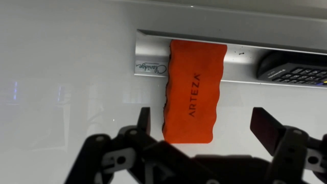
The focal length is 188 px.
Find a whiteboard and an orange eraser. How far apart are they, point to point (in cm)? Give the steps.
Whiteboard: at (51, 51), depth ≈ 21.6 cm
Orange eraser: at (192, 92), depth ≈ 18.9 cm
Gap across the image ≈ 16.6 cm
Depth gap = 21.6 - 18.9 = 2.7 cm
Straight-line distance = sqrt(gap across the image^2 + depth gap^2) = sqrt(16.6^2 + 2.7^2) = 16.8 cm
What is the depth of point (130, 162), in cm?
11.7
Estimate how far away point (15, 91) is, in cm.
21.3
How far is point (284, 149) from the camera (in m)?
0.092
